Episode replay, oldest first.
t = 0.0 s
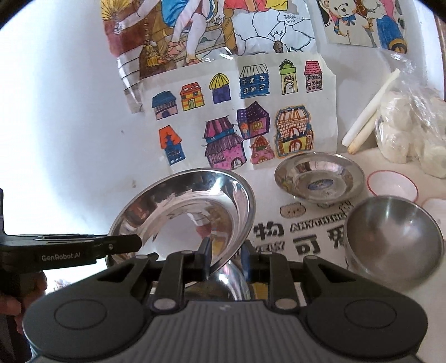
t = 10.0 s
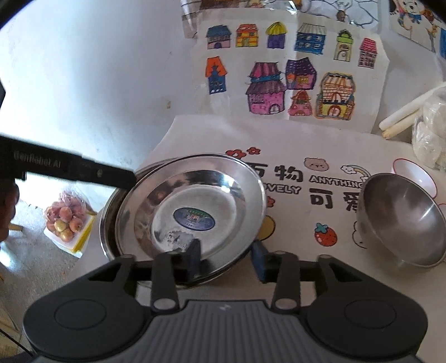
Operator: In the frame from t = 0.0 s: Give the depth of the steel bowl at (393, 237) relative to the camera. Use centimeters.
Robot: 17.6 centimeters
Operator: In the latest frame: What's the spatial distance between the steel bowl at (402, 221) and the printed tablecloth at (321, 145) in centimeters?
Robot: 19.1 centimeters
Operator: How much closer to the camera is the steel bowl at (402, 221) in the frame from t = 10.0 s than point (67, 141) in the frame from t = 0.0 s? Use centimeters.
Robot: 19.1 centimeters
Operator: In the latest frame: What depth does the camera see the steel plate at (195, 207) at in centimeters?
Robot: 18.1 centimeters
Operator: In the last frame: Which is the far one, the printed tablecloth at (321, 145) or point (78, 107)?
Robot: Point (78, 107)
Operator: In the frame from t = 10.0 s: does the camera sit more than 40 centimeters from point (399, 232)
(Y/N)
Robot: N
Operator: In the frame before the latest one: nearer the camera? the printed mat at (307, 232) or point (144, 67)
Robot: The printed mat at (307, 232)
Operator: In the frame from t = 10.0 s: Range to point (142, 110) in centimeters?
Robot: 44.7 centimeters
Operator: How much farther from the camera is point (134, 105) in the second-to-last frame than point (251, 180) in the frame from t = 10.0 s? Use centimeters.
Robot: 16.7 centimeters
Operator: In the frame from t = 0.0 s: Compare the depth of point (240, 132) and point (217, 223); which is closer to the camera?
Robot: Point (217, 223)
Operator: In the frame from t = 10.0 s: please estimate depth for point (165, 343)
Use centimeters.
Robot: 3.9 centimeters
